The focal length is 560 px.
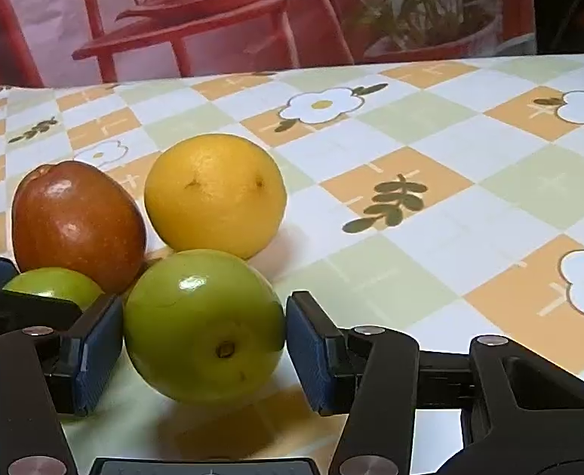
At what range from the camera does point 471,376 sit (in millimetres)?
89

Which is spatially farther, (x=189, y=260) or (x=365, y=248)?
(x=365, y=248)

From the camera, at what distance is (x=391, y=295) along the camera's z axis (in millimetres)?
210

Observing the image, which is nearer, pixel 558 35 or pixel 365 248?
pixel 365 248

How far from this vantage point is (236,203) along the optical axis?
212 millimetres

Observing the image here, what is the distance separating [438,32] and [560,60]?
76.5cm

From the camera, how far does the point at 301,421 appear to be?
0.171 metres

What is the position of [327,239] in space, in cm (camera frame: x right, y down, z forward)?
(1.5, 0.1, 24.6)

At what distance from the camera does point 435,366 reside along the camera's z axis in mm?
94

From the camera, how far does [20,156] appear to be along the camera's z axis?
405 mm

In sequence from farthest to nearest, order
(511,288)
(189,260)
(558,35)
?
1. (558,35)
2. (511,288)
3. (189,260)

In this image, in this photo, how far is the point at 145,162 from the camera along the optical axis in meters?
0.347

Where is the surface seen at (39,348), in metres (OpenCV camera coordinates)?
(-0.047, 0.022, 0.098)

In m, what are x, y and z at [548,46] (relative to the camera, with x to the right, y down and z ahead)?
(0.631, -0.432, 1.200)

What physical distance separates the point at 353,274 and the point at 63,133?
0.308 metres

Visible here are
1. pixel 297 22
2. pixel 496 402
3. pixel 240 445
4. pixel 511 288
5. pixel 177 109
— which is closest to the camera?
pixel 496 402

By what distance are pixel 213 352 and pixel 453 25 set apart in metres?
1.080

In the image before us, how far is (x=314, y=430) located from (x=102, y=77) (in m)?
0.816

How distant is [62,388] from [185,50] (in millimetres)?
864

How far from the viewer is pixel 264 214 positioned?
22.0cm

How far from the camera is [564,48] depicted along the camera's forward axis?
1166 millimetres

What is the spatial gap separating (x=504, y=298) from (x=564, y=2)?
118.7cm

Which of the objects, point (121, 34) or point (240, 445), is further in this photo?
point (121, 34)
